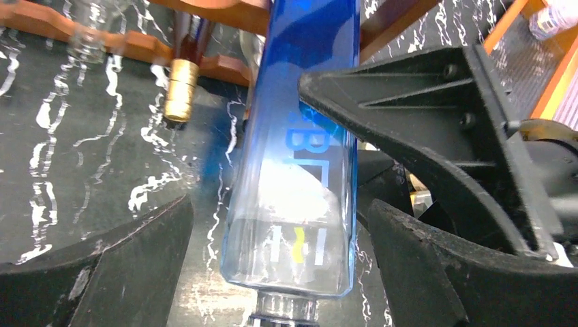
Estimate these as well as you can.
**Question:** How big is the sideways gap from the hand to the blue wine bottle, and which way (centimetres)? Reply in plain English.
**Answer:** 0.4 centimeters right.

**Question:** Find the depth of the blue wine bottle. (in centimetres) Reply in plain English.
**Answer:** The blue wine bottle sits about 14.0 centimeters away.

